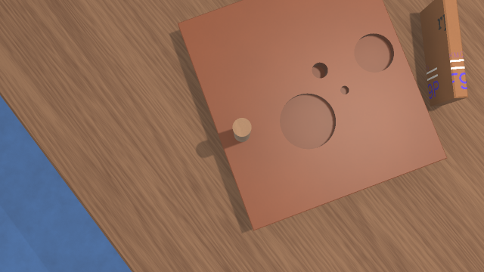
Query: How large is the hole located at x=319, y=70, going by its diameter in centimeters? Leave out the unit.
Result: 1
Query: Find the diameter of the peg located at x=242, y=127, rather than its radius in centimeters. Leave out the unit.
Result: 1
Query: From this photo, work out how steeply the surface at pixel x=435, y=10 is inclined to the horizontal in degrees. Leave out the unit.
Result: 90
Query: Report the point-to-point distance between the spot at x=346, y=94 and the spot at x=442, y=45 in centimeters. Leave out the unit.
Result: 6
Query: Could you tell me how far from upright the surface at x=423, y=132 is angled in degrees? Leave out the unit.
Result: 90
